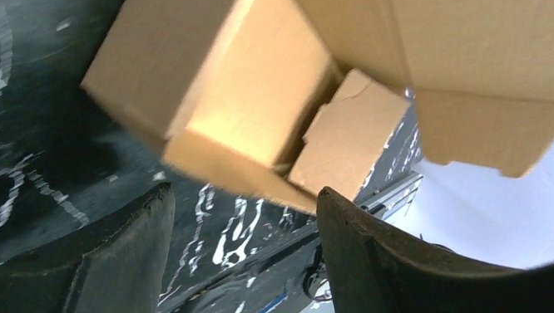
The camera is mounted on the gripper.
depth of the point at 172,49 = 10 cm
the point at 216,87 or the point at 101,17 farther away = the point at 216,87
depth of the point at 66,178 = 13 cm
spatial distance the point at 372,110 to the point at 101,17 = 17 cm
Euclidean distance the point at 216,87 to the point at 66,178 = 8 cm
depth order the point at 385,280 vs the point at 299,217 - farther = the point at 299,217
